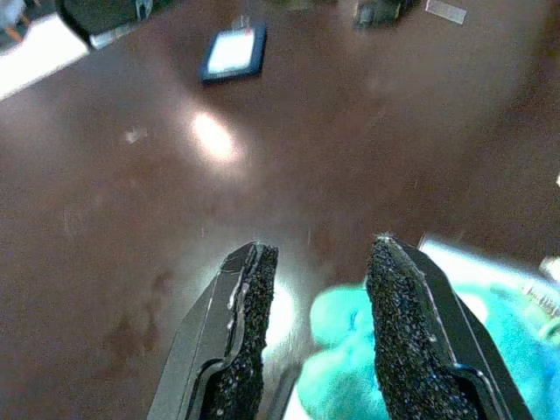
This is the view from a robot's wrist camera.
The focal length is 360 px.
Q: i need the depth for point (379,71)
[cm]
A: 33.3
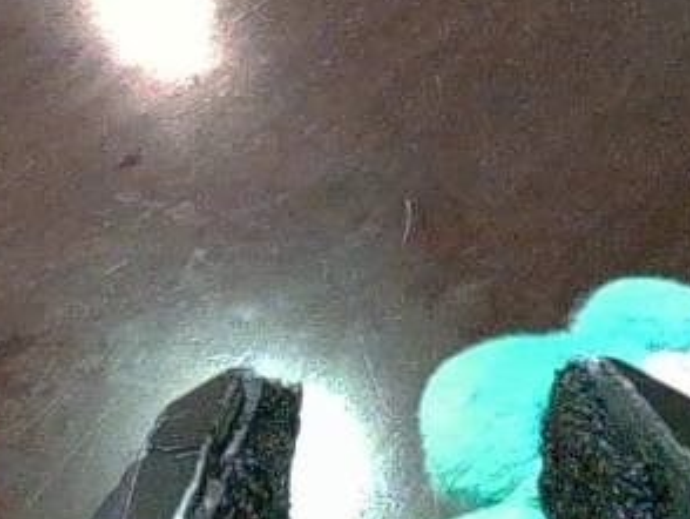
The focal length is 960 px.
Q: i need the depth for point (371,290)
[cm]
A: 21.3
